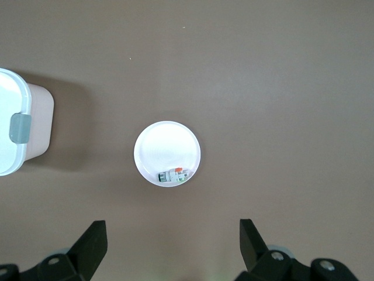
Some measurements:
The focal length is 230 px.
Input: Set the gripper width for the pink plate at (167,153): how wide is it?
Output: Roughly 19 centimetres
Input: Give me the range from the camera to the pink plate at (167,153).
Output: Roughly 64 centimetres
